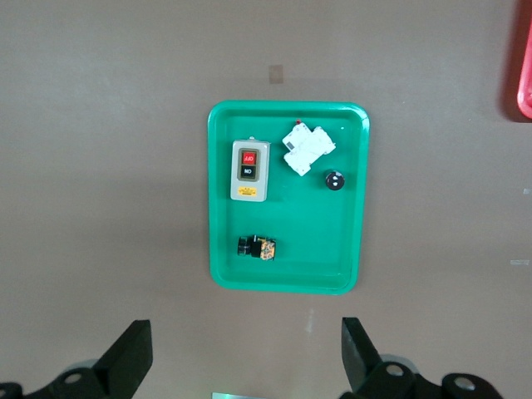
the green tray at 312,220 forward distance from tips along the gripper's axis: 16.3 in
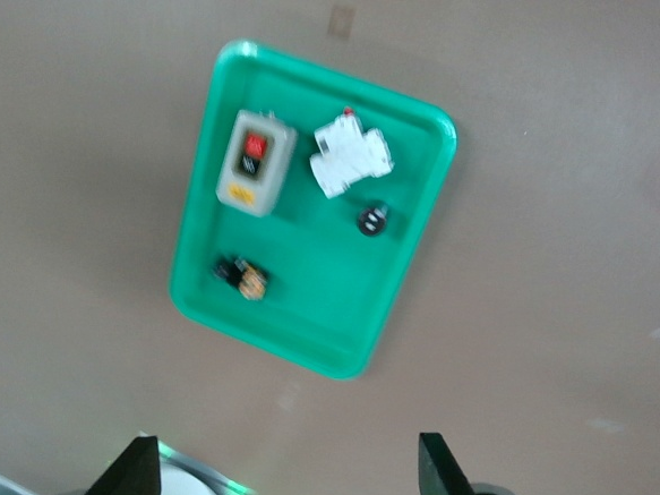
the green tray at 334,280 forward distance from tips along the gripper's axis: 14.4 in
